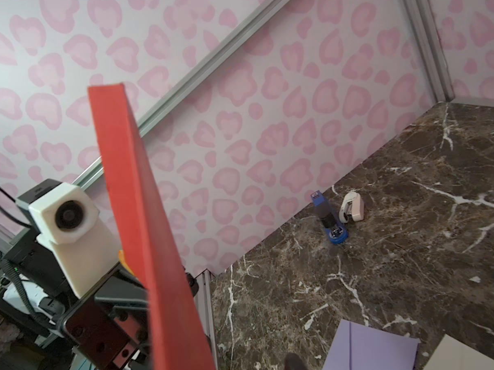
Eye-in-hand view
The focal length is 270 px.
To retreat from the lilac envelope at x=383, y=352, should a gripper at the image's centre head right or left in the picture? left
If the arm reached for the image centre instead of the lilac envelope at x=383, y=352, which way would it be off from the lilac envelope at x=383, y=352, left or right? left
